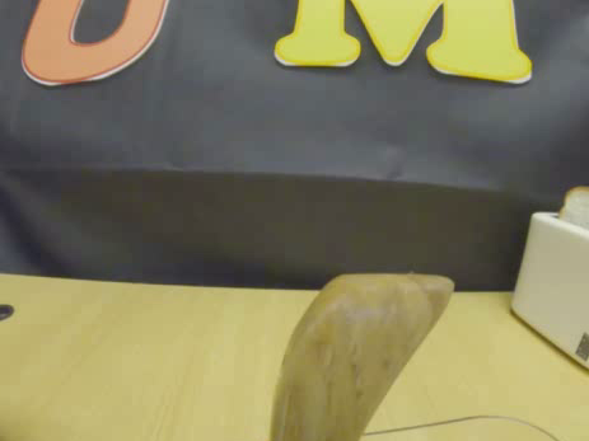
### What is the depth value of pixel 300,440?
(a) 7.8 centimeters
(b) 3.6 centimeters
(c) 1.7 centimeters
(a)

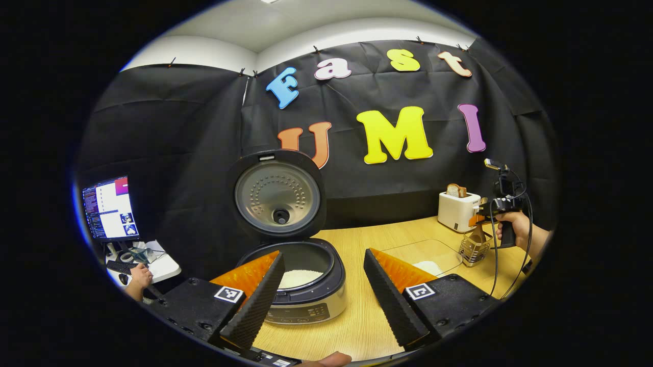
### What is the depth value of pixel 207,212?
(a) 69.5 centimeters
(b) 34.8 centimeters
(a)

